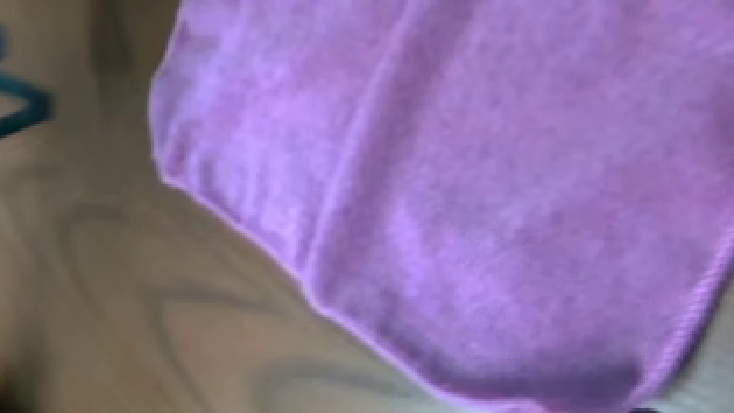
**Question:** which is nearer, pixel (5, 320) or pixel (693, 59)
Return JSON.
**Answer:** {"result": "pixel (693, 59)"}

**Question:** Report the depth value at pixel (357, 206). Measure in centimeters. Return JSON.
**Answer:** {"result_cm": 31.0}

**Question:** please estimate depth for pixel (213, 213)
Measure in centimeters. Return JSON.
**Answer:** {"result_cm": 37.3}

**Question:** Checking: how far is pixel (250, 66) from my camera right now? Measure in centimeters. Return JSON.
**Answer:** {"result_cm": 35.4}

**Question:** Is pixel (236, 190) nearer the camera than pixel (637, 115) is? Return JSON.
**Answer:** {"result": false}

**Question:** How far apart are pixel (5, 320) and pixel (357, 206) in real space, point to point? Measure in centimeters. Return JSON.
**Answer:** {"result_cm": 35.6}

